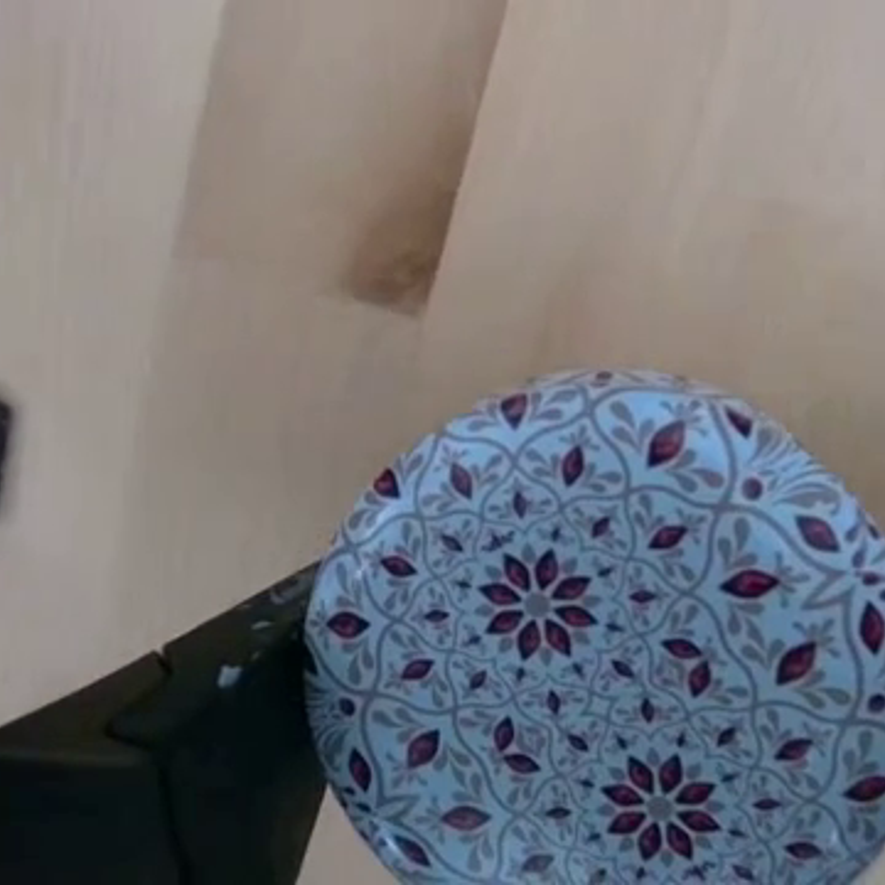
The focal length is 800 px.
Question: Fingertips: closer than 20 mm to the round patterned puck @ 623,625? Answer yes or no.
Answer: No.

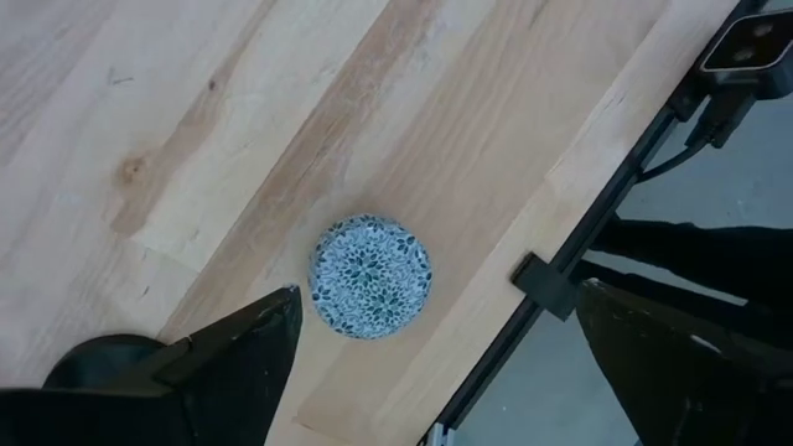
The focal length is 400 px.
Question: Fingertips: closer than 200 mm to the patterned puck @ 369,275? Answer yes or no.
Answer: Yes.

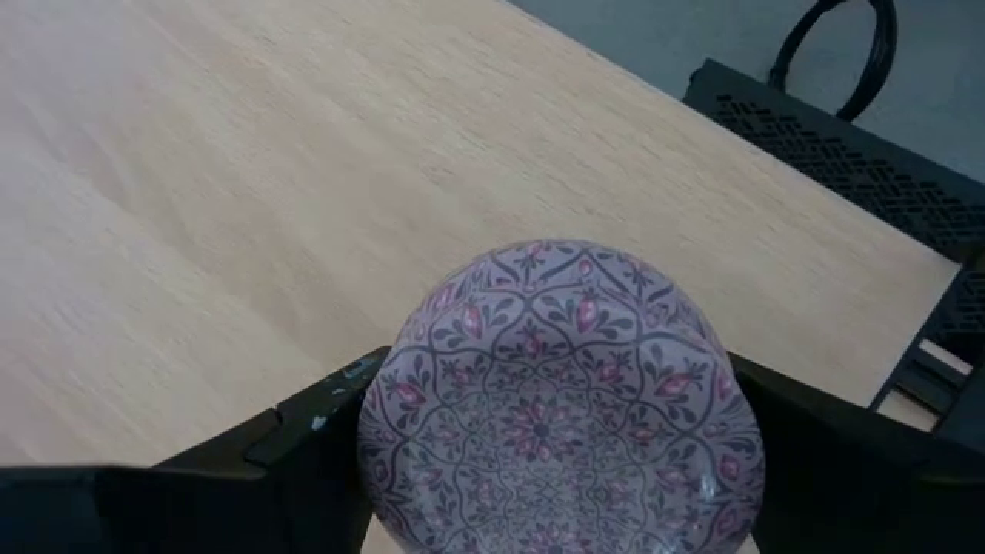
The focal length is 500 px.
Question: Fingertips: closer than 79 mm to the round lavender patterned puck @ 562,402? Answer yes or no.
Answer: Yes.

